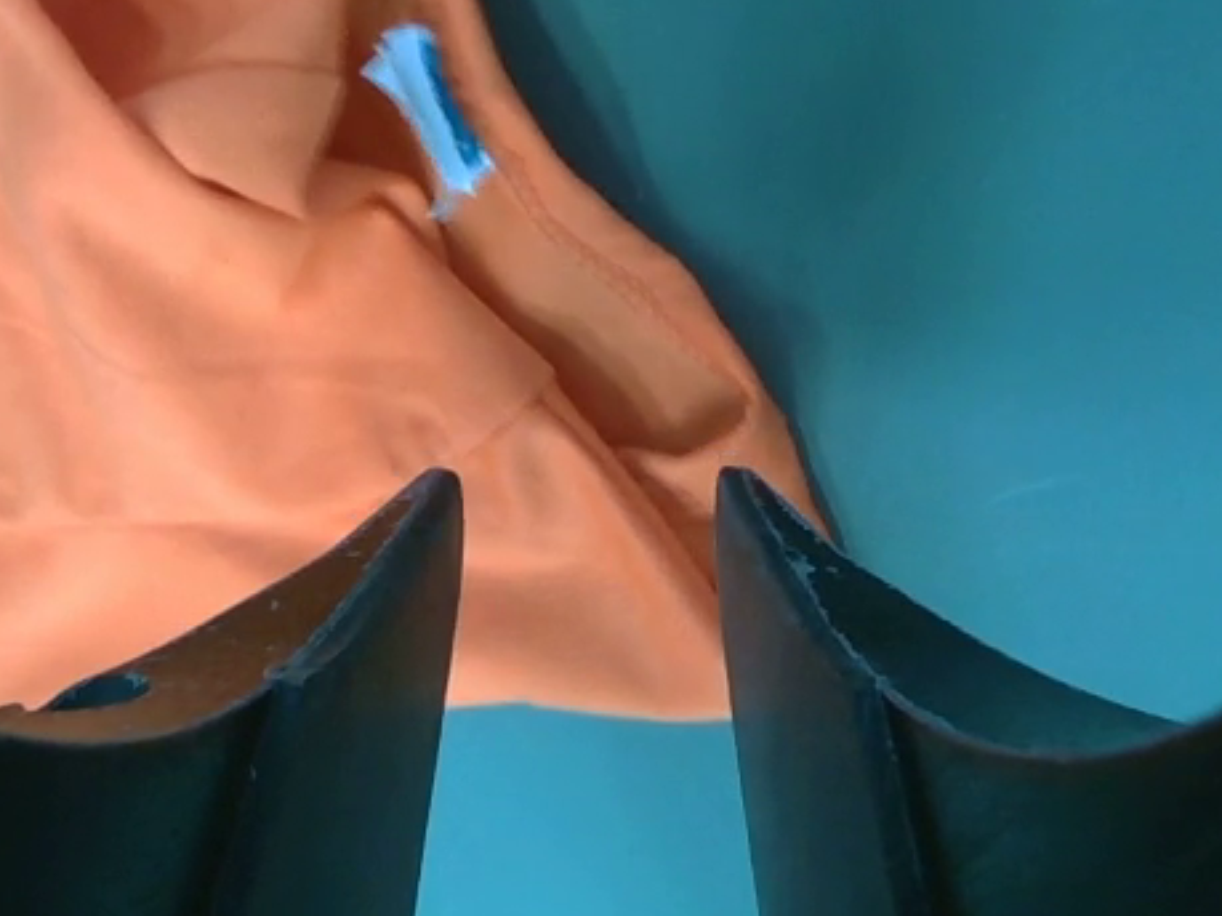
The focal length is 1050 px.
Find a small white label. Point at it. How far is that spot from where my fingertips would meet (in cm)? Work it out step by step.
Where the fingertips would meet: at (586, 478), depth ≈ 14.9 cm
Small white label: at (427, 118), depth ≈ 16.7 cm
Forward = object depth - fingertip depth = 16.7 - 14.9 = 1.8 cm
Right of the fingertips ≈ -2.6 cm
Down from the fingertips ≈ -5.5 cm
Total distance = sqrt(forward^2 + right^2 + down^2) = sqrt(1.8^2 + (-2.6)^2 + (-5.5)^2) = 6.3 cm
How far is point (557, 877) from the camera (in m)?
0.280
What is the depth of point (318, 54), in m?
0.171
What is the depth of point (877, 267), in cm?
15.4
